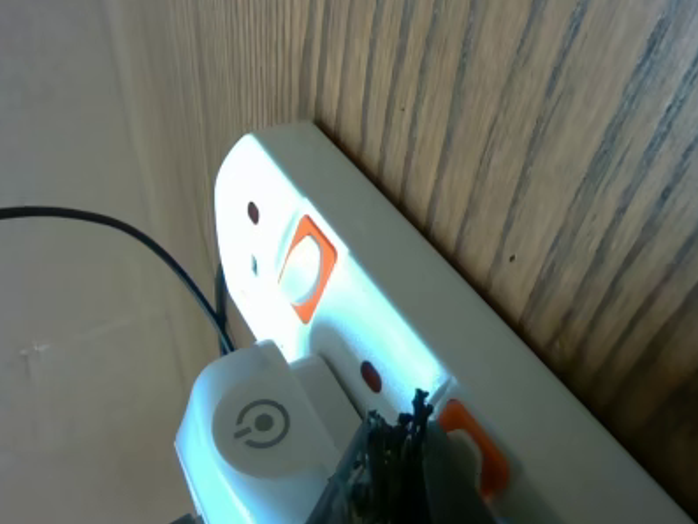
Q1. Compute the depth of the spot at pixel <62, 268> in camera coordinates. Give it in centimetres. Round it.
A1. Close to 49 centimetres.

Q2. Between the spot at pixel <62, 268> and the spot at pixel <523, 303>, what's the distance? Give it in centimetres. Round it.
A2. About 47 centimetres apart.

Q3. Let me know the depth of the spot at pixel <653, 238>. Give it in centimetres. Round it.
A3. Estimated at 8 centimetres.

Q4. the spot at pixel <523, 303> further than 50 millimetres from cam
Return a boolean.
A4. true

